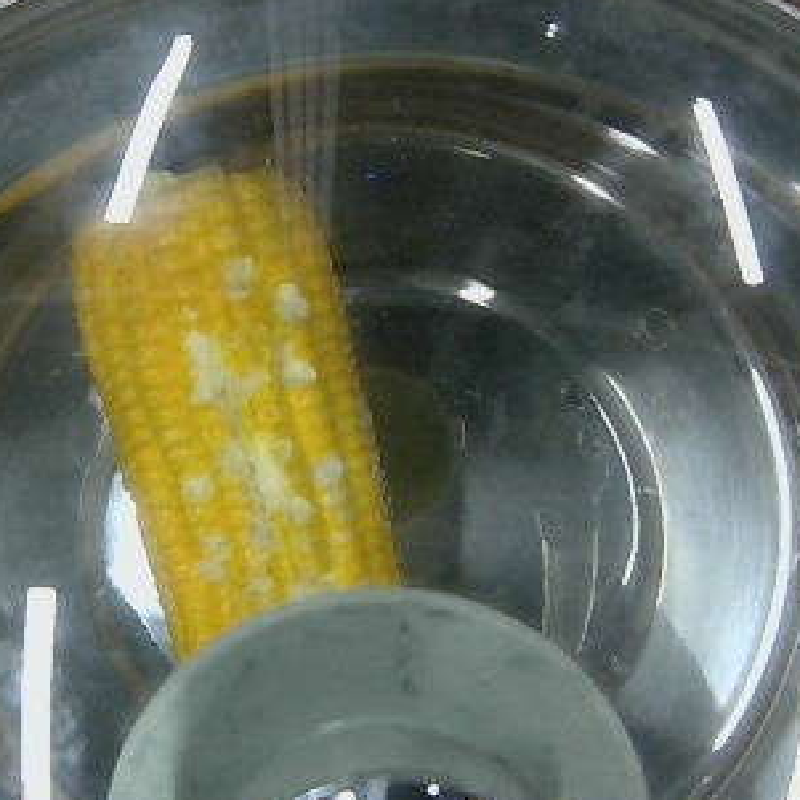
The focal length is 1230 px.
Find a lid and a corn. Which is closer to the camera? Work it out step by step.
Lid: at (764, 466), depth ~ 25.5 cm
Corn: at (235, 410), depth ~ 22.9 cm
Compare the depths: 22.9 < 25.5
Closer to the camera: corn
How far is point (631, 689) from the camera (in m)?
0.279
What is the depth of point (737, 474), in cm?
26.1
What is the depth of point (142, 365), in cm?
23.0
